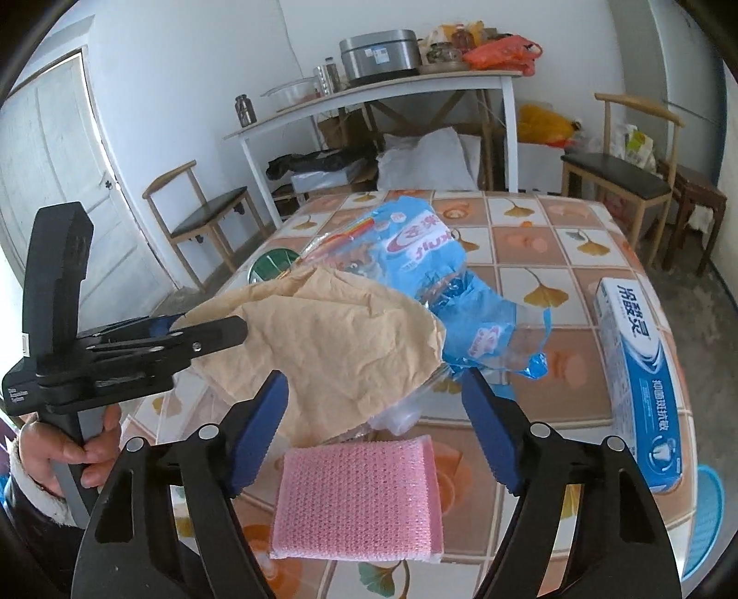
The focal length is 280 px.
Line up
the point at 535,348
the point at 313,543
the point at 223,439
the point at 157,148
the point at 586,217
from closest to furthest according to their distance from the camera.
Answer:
the point at 223,439
the point at 313,543
the point at 535,348
the point at 586,217
the point at 157,148

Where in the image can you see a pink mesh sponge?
(360, 498)

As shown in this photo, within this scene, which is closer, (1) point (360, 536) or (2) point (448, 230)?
(1) point (360, 536)

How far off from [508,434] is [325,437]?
129 mm

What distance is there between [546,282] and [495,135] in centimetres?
153.2

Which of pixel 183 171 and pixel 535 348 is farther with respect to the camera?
pixel 183 171

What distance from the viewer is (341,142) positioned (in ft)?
5.135

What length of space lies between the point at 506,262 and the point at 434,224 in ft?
0.468

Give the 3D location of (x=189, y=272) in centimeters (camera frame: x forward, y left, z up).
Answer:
(132.5, 103.5, 18.2)

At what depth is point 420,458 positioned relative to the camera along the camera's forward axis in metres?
0.154

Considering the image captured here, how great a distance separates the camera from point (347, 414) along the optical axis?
16.3 centimetres

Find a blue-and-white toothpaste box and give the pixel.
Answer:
(641, 383)

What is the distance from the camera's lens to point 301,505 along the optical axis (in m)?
0.137

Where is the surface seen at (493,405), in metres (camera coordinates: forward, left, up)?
(0.084, -0.038, -0.033)

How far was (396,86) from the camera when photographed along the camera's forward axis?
0.653 meters

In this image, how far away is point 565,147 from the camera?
1129 mm

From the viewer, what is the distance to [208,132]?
1.299 m

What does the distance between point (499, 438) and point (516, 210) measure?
0.405 meters

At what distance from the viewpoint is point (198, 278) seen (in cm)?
143.3
